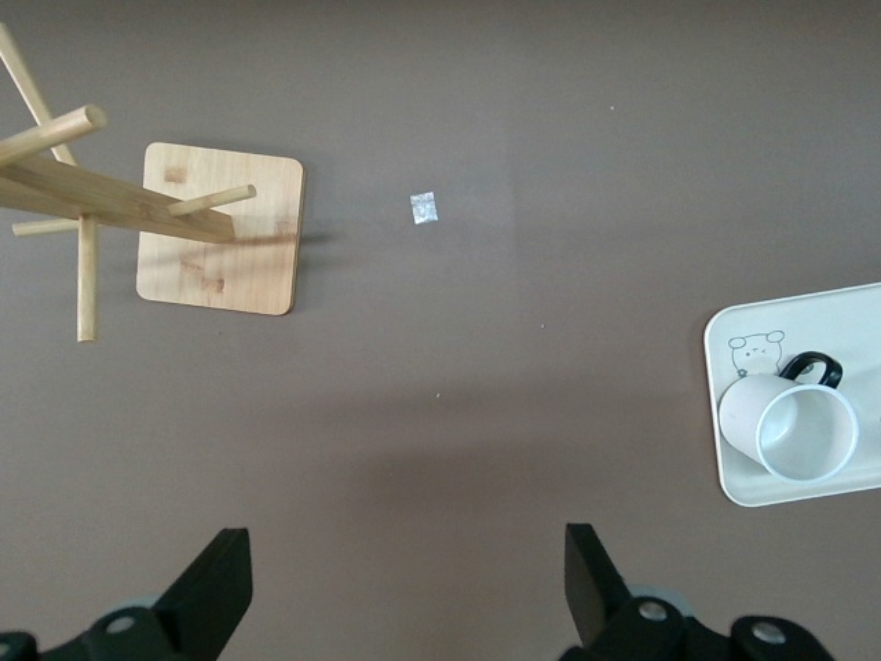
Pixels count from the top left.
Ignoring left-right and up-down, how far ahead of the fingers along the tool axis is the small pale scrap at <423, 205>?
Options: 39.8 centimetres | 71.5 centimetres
39.8 centimetres
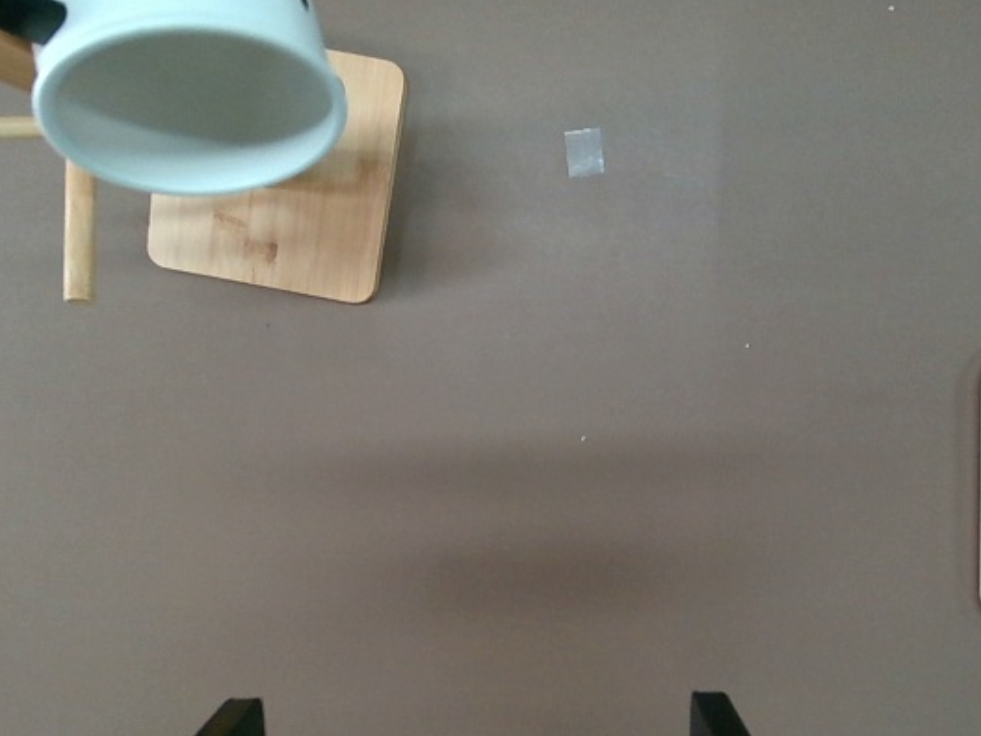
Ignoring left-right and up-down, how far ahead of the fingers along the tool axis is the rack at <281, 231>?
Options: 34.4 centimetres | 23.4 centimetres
34.4 centimetres
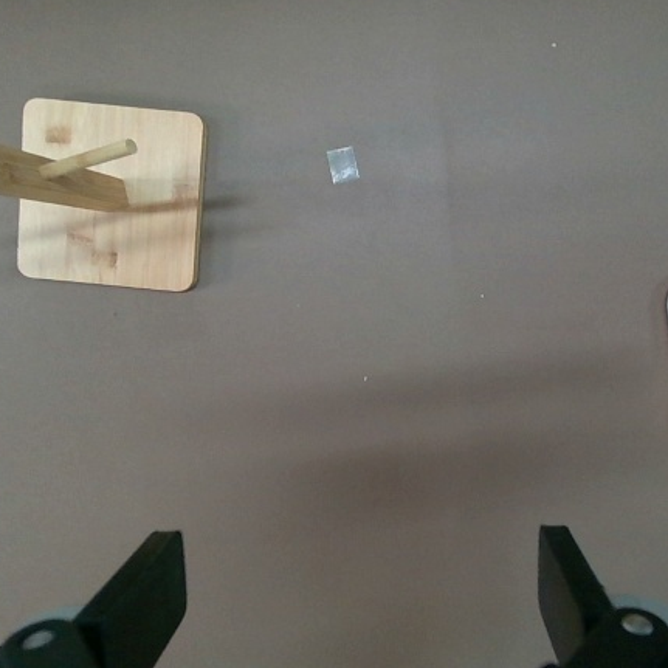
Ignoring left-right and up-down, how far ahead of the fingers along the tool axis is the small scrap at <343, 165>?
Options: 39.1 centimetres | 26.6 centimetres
39.1 centimetres
